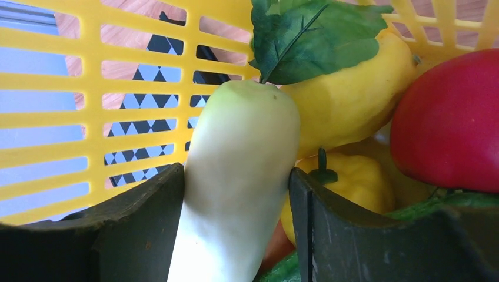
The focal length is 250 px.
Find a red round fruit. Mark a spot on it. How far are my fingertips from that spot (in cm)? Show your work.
Where the fingertips would meet: at (236, 170), depth ≈ 14.9 cm
Red round fruit: at (444, 131), depth ≈ 10.6 cm
Forward = object depth - fingertip depth = 10.6 - 14.9 = -4.3 cm
Right of the fingertips ≈ 9.0 cm
Down from the fingertips ≈ -2.1 cm
Straight-line distance = √(forward² + right² + down²) = √((-4.3)² + 9.0² + (-2.1)²) = 10.2 cm
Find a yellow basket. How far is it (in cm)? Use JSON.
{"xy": [94, 13], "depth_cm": 10.1}
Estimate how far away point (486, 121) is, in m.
0.10
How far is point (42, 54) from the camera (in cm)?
60.1
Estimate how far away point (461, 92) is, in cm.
10.4
